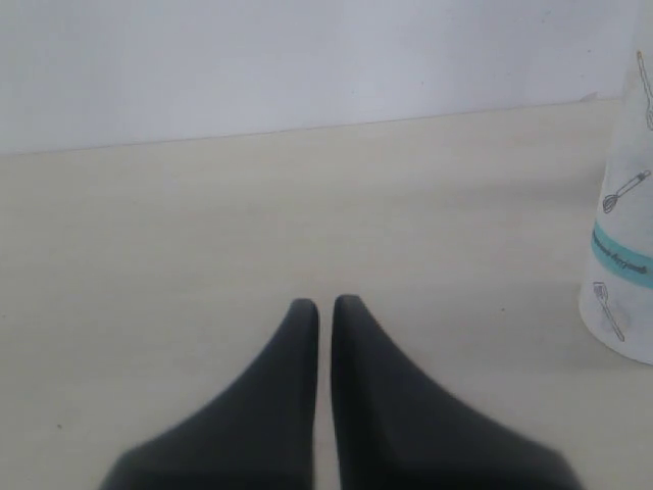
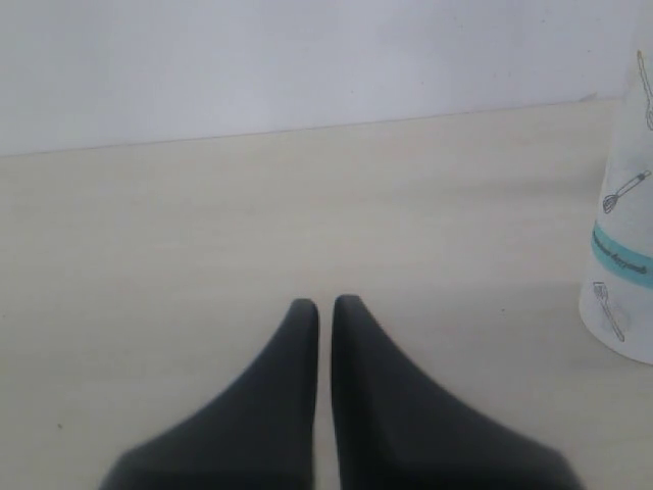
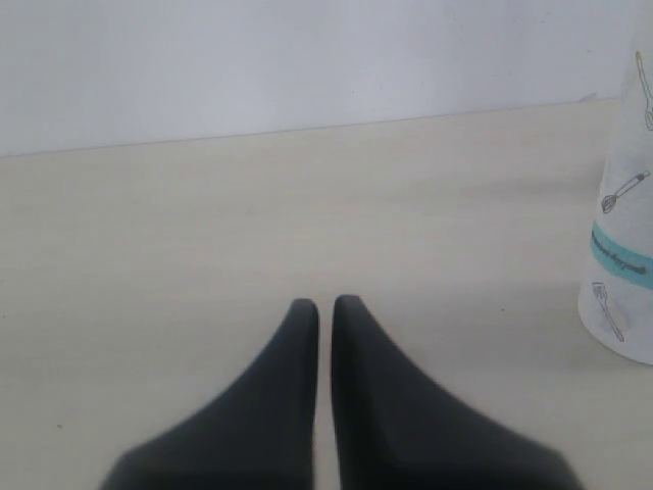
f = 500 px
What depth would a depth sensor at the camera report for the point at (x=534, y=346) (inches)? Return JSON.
{"value_in": 13.1}

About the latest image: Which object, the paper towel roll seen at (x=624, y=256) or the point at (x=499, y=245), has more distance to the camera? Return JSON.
{"value": "point at (x=499, y=245)"}

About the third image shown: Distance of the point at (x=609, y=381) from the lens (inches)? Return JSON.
{"value_in": 12.1}

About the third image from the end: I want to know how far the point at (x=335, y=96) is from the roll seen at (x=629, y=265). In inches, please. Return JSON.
{"value_in": 16.7}

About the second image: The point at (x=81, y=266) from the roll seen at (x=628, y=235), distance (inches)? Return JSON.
{"value_in": 16.6}

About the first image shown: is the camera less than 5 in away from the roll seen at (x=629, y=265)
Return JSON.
{"value": false}

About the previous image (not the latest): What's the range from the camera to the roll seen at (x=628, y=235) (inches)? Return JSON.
{"value_in": 11.2}

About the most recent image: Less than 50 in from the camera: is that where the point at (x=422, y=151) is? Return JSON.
{"value": true}

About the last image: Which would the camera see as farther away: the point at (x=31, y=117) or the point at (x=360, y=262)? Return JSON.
{"value": "point at (x=31, y=117)"}

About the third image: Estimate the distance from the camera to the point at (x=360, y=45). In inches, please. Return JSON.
{"value_in": 23.7}

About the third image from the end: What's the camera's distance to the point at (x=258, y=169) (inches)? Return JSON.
{"value_in": 22.7}

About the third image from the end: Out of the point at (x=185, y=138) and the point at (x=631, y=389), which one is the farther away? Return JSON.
{"value": "point at (x=185, y=138)"}

